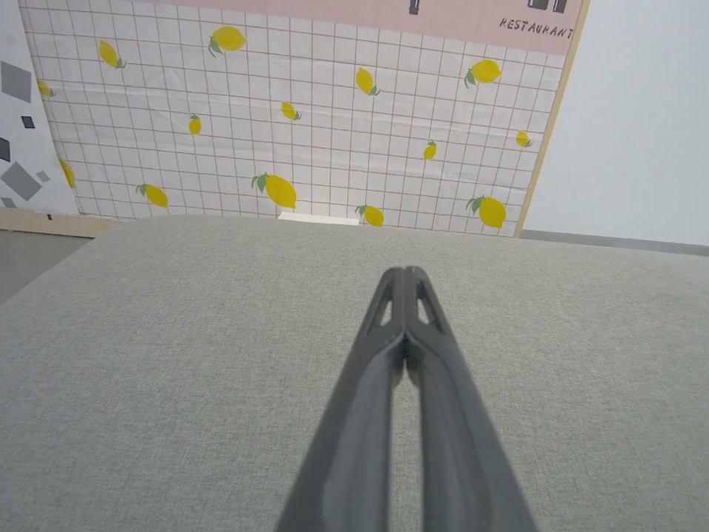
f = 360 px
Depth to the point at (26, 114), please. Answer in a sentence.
Relative to the camera, the point at (26, 114) sits at a depth of 35.6 in.

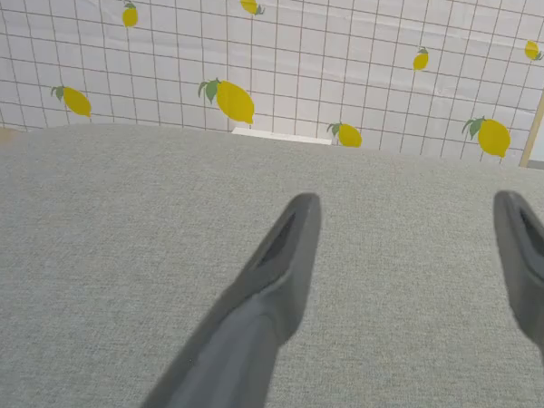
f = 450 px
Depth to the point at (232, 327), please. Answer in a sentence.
Relative to the camera, the point at (232, 327) sits at a depth of 3.1 in.

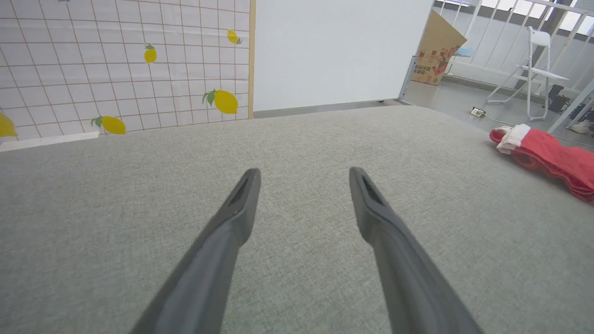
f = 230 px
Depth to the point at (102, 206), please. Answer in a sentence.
Relative to the camera, the point at (102, 206) sits at a depth of 6.2 in.

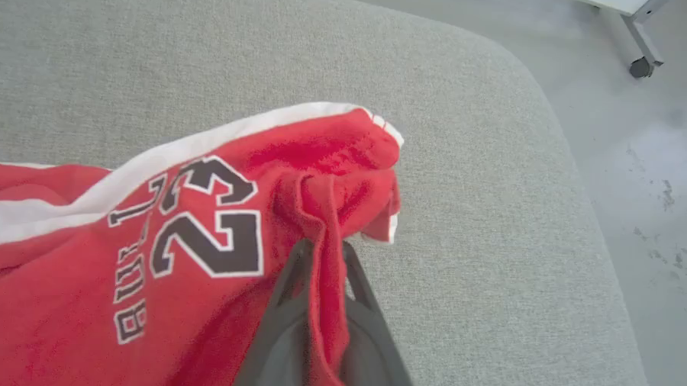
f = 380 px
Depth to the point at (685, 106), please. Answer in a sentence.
Relative to the camera, the point at (685, 106) sits at a depth of 48.2 in.

